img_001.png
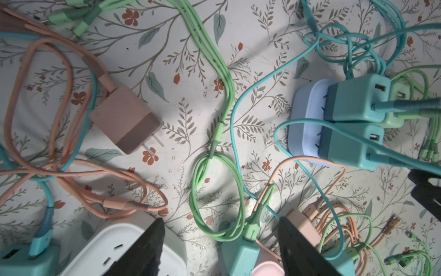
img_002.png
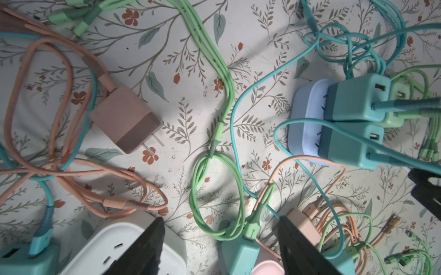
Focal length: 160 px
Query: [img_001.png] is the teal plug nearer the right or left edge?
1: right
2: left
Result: 1: right
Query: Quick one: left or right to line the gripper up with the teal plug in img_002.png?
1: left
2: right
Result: 2: right
